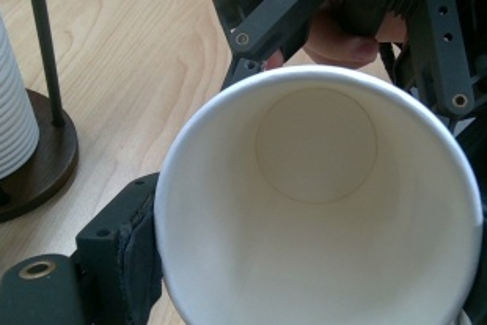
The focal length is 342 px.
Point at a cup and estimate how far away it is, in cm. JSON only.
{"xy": [318, 228], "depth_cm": 12.5}
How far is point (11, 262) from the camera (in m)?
0.183
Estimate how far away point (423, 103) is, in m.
0.130
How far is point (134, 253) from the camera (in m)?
0.072
